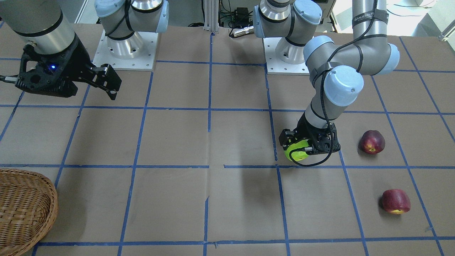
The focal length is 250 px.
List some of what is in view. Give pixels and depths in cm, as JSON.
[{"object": "silver metal cylinder", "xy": [242, 31], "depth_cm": 117.7}, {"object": "aluminium frame post", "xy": [210, 10], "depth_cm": 109.9}]
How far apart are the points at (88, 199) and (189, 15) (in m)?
1.980
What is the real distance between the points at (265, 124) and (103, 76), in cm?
60.8
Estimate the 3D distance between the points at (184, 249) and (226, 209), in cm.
16.6
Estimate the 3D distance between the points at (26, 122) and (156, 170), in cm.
52.8
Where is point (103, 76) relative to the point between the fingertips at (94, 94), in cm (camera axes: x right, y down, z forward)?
6.7, -2.1, -9.2
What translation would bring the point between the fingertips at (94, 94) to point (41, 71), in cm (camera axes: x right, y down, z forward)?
0.8, -1.1, -17.6
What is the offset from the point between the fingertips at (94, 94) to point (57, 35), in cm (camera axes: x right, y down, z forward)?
4.2, -6.5, -18.8
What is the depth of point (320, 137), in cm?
63.0
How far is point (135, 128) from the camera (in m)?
0.914
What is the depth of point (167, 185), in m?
0.815
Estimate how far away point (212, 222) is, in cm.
76.4
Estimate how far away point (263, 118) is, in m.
0.961
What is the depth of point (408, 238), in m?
0.768
